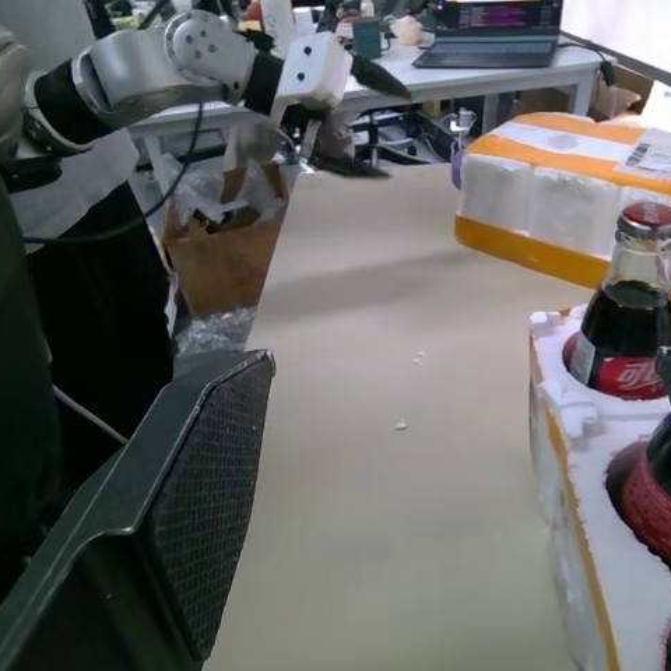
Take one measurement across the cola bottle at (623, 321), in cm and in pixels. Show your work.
Real span: about 9.5 cm
Opposite edges: (609, 393), (647, 203)
Apparent span = sqrt((647 - 609)^2 + (393 - 203)^2) = 194 px
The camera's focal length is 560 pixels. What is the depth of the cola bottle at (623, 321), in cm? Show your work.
Depth = focal length * real span / apparent span = 560 * 9.5 / 194 = 27.4 cm
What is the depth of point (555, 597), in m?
0.29
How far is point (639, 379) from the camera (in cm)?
27.8
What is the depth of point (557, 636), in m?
0.28
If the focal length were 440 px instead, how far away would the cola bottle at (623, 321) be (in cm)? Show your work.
Depth = focal length * real span / apparent span = 440 * 9.5 / 194 = 21.5 cm
